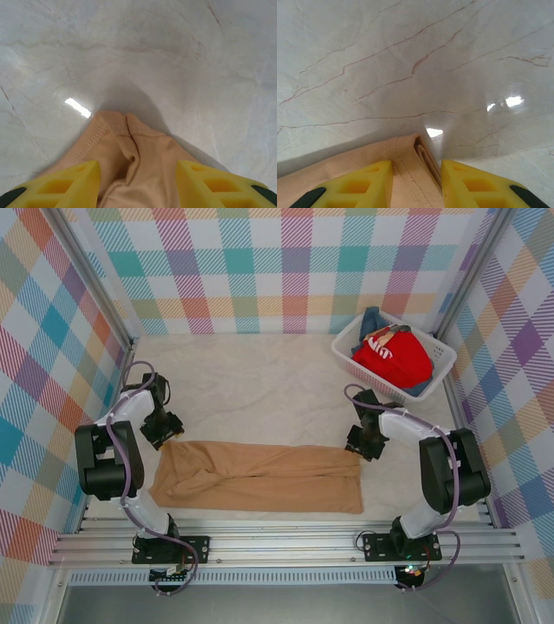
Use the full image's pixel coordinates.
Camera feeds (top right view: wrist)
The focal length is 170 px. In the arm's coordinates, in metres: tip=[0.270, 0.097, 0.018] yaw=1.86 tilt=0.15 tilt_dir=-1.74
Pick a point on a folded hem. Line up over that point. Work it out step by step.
Folded hem: pixel (406, 160)
Where the gripper would land: (416, 168)
Error right in the image ≈ -0.004 m
Error up in the image ≈ 0.007 m
Image right, in the arm's axes = (cos(yaw), sin(yaw)) = (cos(1.86), sin(1.86)) = (-0.285, 0.958)
Image up, in the arm's axes = (-sin(yaw), cos(yaw)) = (-0.958, -0.285)
Move = error right × image right + error up × image up = -0.004 × (-0.285, 0.958) + 0.007 × (-0.958, -0.285) = (-0.006, -0.006) m
Goal = tip + move = (0.270, 0.097) + (-0.006, -0.006) = (0.264, 0.091) m
Distance to move = √((-0.006)² + (-0.006)²) = 0.008 m
Lined up already (within 0.02 m)? 0.008 < 0.02, so yes
